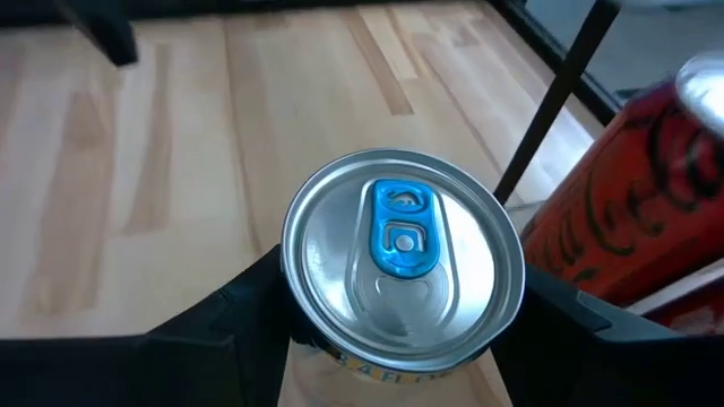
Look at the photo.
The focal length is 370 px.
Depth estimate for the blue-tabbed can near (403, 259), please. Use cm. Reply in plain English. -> From the viewpoint of this photo, the blue-tabbed can near (403, 259) is 7.5 centimeters away.
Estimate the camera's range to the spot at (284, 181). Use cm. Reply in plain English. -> The spot at (284, 181) is at a depth of 29.4 centimeters.
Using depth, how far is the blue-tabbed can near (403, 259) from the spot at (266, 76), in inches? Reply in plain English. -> Taking depth into account, the blue-tabbed can near (403, 259) and the spot at (266, 76) are 13.5 inches apart.
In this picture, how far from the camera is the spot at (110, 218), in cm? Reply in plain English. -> Seen from the camera, the spot at (110, 218) lies at a depth of 26.1 centimeters.
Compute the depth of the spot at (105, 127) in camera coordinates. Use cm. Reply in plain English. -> The distance between the lens and the spot at (105, 127) is 31.3 centimeters.
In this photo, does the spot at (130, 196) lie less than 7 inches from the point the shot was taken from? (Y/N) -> N
